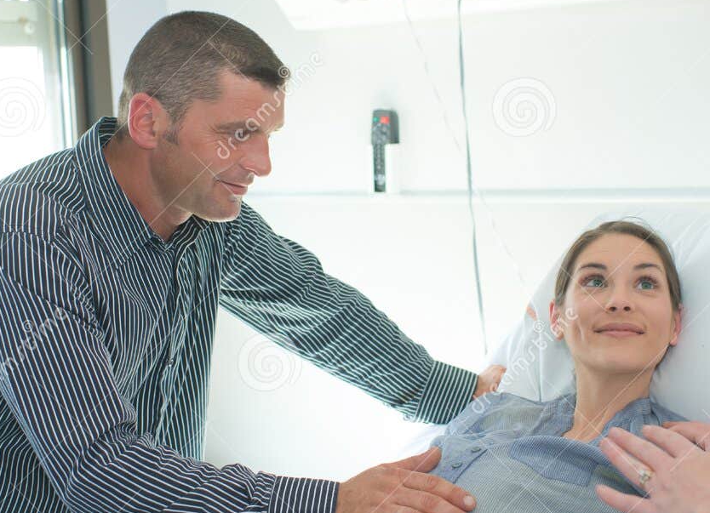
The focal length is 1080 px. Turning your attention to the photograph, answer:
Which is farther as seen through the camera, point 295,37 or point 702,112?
point 295,37

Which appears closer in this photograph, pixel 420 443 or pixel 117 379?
pixel 117 379

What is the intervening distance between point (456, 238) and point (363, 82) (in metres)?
0.52

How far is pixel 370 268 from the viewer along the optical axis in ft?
9.99

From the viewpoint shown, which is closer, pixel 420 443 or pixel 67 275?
pixel 67 275

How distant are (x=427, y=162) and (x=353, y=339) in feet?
3.14

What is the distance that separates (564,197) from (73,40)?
1.71 meters

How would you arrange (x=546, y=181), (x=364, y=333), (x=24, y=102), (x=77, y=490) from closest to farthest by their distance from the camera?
(x=77, y=490) < (x=364, y=333) < (x=546, y=181) < (x=24, y=102)

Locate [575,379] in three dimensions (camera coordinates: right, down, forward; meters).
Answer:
(0.43, 0.24, 2.06)

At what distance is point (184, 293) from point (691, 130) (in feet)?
4.03

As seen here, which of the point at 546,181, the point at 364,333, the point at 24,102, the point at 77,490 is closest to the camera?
the point at 77,490

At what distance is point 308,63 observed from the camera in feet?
10.1

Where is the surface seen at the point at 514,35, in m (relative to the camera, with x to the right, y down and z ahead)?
(0.40, -0.55, 2.66)

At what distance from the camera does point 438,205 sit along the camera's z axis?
2.86 meters

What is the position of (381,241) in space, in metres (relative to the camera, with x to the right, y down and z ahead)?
(0.08, -0.04, 3.01)

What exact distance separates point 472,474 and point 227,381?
75.8 inches

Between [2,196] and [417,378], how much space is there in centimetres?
83

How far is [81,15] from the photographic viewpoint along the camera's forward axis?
11.1ft

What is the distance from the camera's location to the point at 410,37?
2.85 m

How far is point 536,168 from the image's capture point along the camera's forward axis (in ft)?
8.76

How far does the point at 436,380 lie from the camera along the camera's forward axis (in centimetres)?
204

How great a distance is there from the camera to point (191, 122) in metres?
1.77

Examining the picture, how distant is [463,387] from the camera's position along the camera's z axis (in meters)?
2.06
